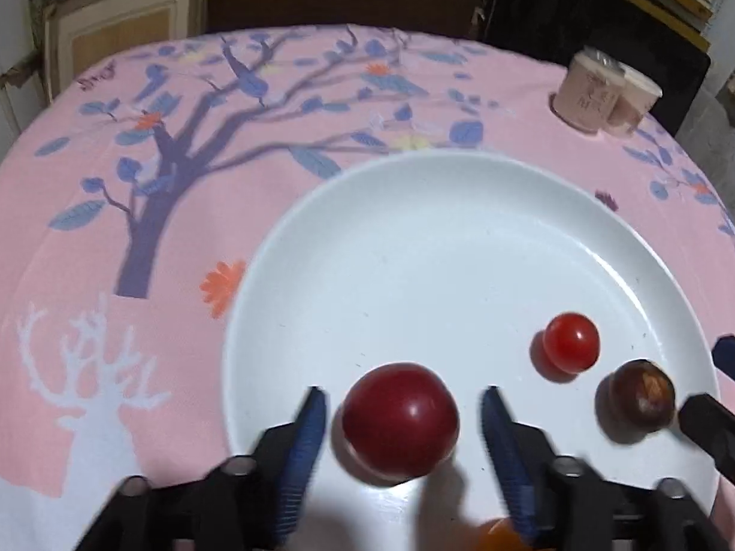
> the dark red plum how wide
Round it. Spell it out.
four centimetres
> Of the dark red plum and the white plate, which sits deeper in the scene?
the white plate
